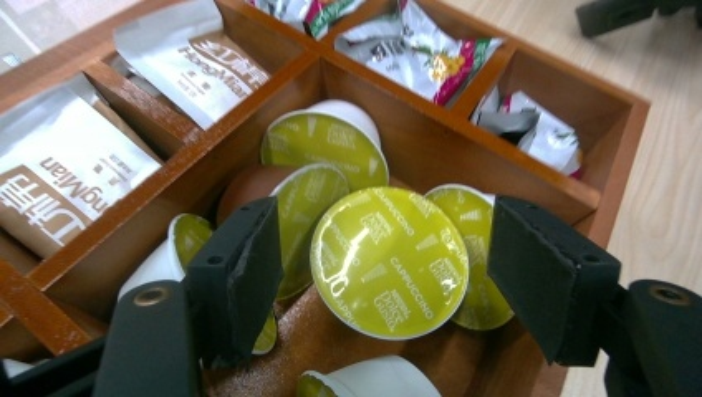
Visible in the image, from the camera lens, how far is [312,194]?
12.5 centimetres

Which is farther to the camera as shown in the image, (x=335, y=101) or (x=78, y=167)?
(x=335, y=101)

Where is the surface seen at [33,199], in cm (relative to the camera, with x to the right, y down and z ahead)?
(-10.5, 0.0, 11.8)

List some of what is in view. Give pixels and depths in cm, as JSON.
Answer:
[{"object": "yellow-green foil lid", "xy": [389, 263], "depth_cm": 11.8}, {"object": "compartmented brown wooden box", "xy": [431, 149], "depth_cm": 14.8}]

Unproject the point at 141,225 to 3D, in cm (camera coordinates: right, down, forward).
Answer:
(-6.5, 0.8, 11.1)

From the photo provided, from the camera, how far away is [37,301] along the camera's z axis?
9.2 cm

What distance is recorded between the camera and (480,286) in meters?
0.126

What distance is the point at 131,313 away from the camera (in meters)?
0.060

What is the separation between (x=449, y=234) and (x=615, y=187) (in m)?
0.062

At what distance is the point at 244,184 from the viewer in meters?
0.129

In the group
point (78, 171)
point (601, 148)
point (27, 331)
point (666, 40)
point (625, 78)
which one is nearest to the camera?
point (27, 331)

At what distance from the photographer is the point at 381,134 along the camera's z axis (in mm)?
159

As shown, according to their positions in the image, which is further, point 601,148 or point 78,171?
point 601,148

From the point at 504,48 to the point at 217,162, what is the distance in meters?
0.133

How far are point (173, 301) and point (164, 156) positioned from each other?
92 millimetres

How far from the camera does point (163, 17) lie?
146 millimetres

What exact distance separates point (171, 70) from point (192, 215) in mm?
62

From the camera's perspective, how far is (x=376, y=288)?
11.4 centimetres
